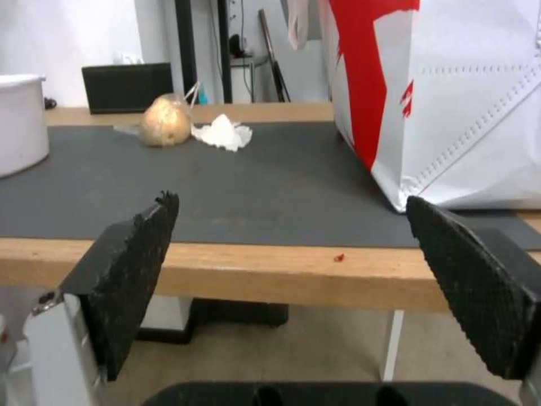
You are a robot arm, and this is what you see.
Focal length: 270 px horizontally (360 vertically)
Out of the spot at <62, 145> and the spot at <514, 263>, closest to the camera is the spot at <514, 263>.
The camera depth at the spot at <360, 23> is 25 cm.
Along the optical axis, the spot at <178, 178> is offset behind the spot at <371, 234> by 12 cm.
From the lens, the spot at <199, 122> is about 65 cm away.
